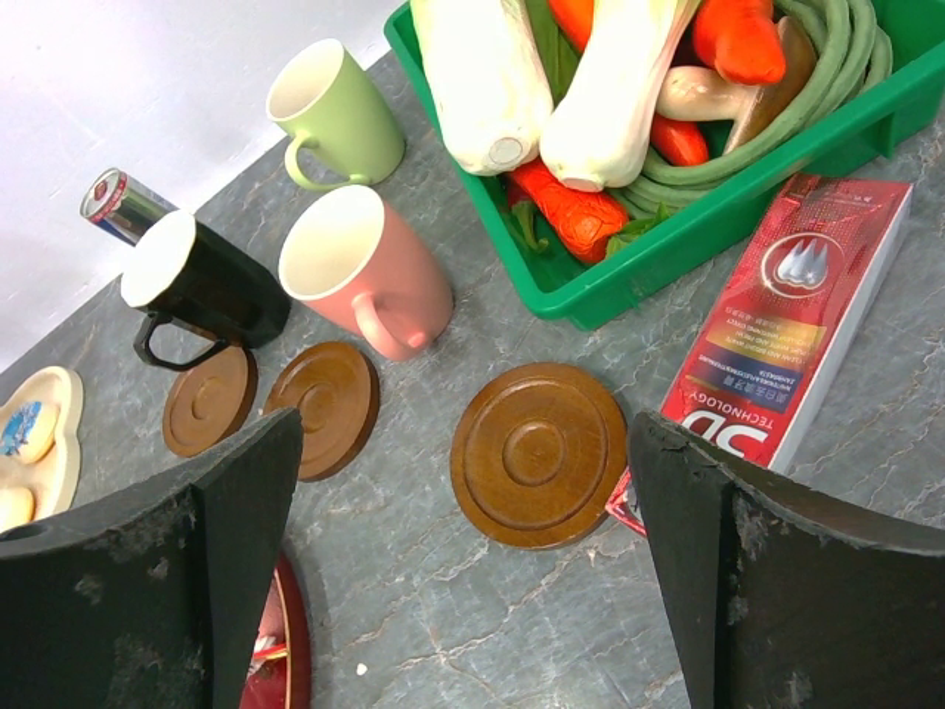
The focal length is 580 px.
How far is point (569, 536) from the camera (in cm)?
30.3
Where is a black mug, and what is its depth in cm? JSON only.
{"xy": [207, 288], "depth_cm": 43.6}
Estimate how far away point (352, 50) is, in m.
0.634
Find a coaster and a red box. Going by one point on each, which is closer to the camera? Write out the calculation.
Coaster: at (538, 452), depth ≈ 33.5 cm
Red box: at (783, 318), depth ≈ 26.4 cm
Depths: 26.4 < 33.5
Answer: red box
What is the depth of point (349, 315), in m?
0.351
